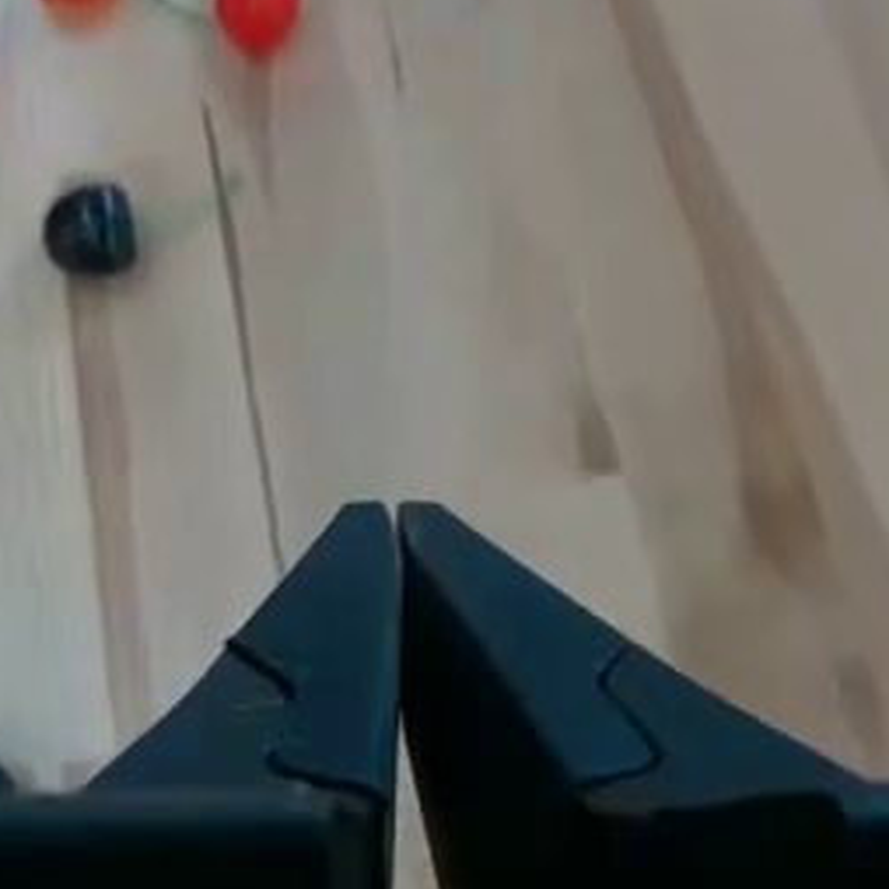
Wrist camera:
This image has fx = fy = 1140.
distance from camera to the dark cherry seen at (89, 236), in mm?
291 millimetres
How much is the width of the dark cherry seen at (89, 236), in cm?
2.3 centimetres
